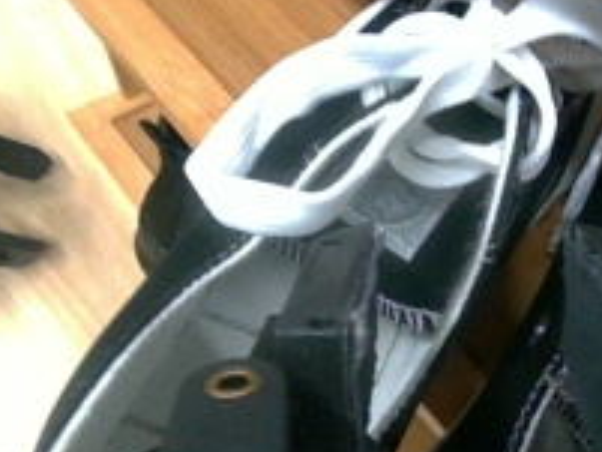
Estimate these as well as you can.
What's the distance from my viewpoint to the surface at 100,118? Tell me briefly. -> 45.2 centimetres or so.
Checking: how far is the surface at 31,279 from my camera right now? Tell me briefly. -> The surface at 31,279 sits about 40.5 centimetres away.
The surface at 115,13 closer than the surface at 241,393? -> No.
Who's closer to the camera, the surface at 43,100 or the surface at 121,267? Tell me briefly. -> The surface at 121,267 is in front.
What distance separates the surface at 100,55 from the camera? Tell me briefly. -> Its depth is about 49.3 centimetres.
